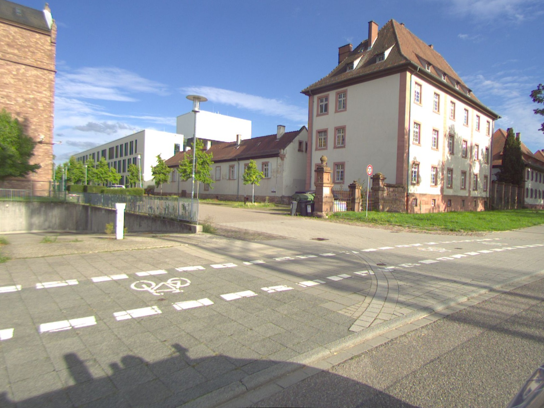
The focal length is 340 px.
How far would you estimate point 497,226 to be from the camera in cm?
1616

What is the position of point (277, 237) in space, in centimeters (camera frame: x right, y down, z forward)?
(18, 105, 1105)

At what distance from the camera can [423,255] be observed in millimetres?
8250

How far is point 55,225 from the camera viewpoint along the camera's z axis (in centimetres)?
2693

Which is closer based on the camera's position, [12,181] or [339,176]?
[339,176]

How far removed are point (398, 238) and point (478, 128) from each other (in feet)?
111

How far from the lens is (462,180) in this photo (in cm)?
3514

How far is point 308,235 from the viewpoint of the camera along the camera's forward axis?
38.7 ft

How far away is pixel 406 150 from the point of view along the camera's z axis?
26891mm

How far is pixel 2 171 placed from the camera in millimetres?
28019

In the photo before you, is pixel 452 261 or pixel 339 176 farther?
pixel 339 176

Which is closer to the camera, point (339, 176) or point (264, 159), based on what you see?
point (339, 176)

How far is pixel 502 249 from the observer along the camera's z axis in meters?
9.41

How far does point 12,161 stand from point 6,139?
1807 millimetres

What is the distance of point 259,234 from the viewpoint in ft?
38.0

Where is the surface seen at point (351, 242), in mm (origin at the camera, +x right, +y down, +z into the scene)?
(2428, 1114, 10235)

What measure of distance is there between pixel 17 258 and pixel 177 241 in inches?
143

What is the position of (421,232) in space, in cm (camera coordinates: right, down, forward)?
(629, 117, 1409)

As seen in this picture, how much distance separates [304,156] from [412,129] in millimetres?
14586

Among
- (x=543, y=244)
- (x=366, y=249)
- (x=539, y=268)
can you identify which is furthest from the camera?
(x=543, y=244)

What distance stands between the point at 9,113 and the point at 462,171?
43150 mm

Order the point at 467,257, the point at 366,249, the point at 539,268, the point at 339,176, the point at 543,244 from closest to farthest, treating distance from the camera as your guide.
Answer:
1. the point at 539,268
2. the point at 467,257
3. the point at 366,249
4. the point at 543,244
5. the point at 339,176

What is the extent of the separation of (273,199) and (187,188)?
22141mm
